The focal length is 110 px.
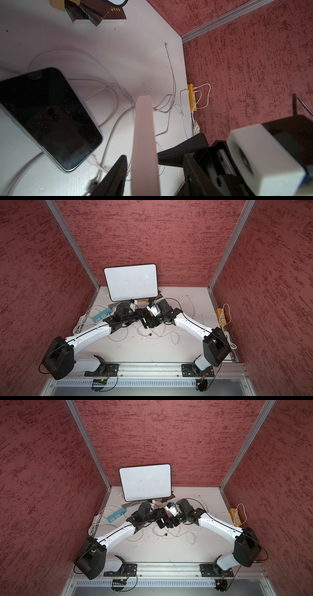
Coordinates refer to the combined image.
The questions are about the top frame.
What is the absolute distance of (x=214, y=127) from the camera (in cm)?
64.3

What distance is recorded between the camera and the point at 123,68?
0.985 ft

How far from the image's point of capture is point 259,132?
0.077 meters

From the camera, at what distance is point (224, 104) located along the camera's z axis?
0.614m

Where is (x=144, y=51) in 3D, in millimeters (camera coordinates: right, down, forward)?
(-37, -148, 383)

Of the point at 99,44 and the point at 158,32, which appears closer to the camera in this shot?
the point at 99,44

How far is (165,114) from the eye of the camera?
0.436 m

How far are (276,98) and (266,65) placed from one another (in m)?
0.149

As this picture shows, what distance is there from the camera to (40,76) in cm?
15.7

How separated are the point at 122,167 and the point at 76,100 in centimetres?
16.2

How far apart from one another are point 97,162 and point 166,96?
1.012ft

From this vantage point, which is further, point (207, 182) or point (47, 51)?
point (47, 51)

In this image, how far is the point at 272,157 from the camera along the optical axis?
0.067m

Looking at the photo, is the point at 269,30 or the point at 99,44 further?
the point at 269,30

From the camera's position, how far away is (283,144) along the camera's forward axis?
0.068m

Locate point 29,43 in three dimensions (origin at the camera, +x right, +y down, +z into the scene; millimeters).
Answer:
(-189, -76, 165)

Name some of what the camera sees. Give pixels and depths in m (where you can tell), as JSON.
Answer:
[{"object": "brown box", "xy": [95, 11], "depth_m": 0.227}, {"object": "white cable plug", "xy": [92, 159]}, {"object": "black phone", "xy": [50, 115], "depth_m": 0.163}]

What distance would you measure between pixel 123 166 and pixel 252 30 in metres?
0.779
